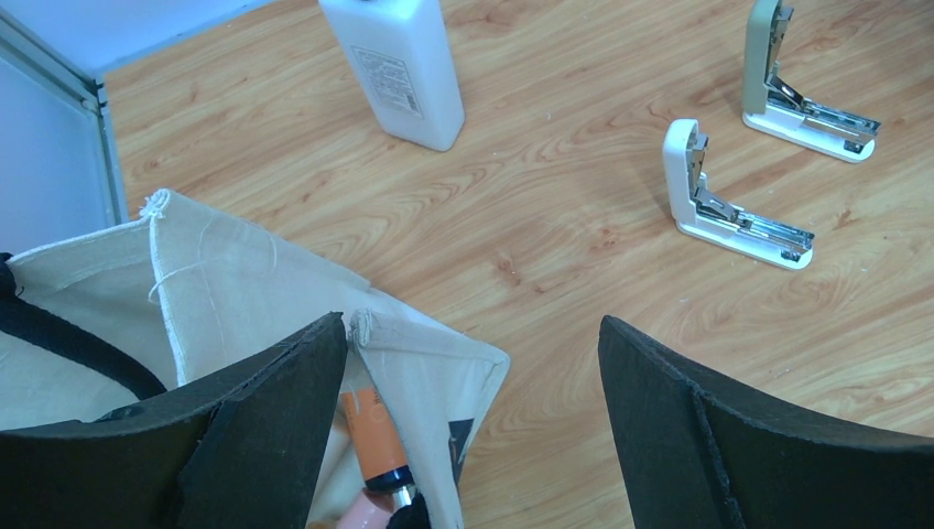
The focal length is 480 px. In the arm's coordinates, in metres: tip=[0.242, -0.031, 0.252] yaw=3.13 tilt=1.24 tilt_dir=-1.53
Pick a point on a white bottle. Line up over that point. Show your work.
White bottle: pixel (390, 33)
Spot straight below the gripper: (516, 394)
Gap right in the image ≈ -0.072 m
Gap up in the image ≈ 0.225 m
Image right, in the arm's axes = (cos(yaw), sin(yaw)) = (cos(3.13), sin(3.13)) = (-1.000, 0.012)
Image up, in the arm's axes = (-sin(yaw), cos(yaw)) = (-0.012, -1.000)
Move = gap right × image right + gap up × image up = -0.072 × (-1.000, 0.012) + 0.225 × (-0.012, -1.000) = (0.069, -0.226) m
Goal = tip + move = (0.242, -0.031) + (0.069, -0.226) = (0.311, -0.257) m
Distance to move = √(0.069² + (-0.226)²) = 0.236 m
Already lined up (within 0.02 m)? 0.236 ≥ 0.02, so no
